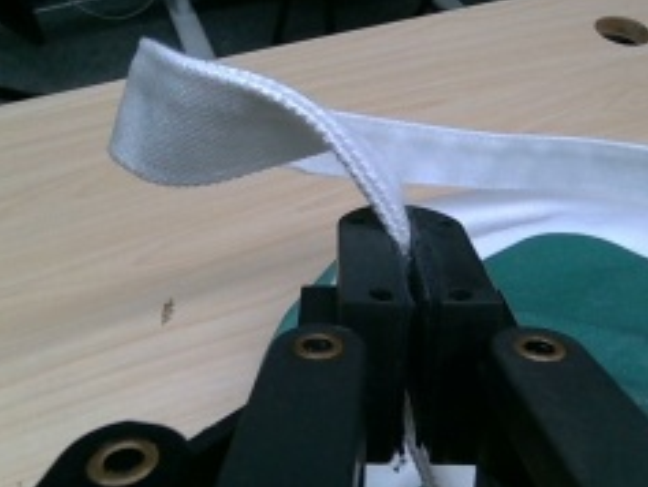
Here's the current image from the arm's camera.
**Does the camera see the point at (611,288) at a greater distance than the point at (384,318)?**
Yes.

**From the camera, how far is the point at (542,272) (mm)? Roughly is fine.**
255 mm or so.

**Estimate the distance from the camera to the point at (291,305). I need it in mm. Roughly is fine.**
About 323 mm.

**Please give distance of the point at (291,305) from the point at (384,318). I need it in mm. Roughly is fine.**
It comes to 243 mm.

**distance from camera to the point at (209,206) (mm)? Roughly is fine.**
371 mm, roughly.

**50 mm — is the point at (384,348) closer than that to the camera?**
No.

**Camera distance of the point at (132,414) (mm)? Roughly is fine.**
282 mm from the camera.

